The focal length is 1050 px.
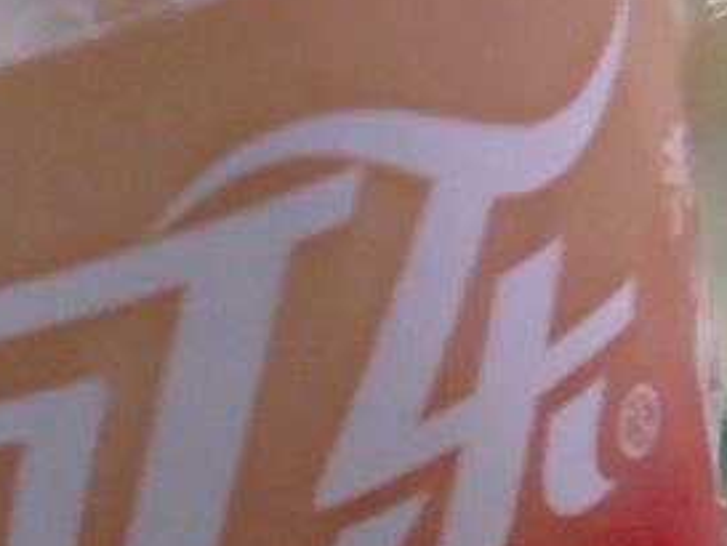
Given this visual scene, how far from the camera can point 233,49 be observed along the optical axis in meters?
0.047

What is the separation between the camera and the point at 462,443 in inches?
2.10

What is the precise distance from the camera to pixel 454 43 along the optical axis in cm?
5.1

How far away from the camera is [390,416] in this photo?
5.2 centimetres

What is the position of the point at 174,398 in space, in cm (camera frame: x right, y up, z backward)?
(-0.9, -0.6, -4.9)

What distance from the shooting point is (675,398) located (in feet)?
0.203

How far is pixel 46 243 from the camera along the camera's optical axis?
0.046m

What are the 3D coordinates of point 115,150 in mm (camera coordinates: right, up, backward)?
(-11, 5, -46)

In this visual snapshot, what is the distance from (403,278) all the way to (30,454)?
0.063ft

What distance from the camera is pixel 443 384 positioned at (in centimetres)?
5.3

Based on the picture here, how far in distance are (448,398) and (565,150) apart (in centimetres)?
1.4

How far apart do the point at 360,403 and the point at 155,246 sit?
0.49 inches

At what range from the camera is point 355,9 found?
0.048 m

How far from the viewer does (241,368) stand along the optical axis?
4.9cm

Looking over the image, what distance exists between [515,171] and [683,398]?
0.063 ft

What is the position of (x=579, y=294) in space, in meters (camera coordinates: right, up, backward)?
(0.012, -0.001, -0.056)
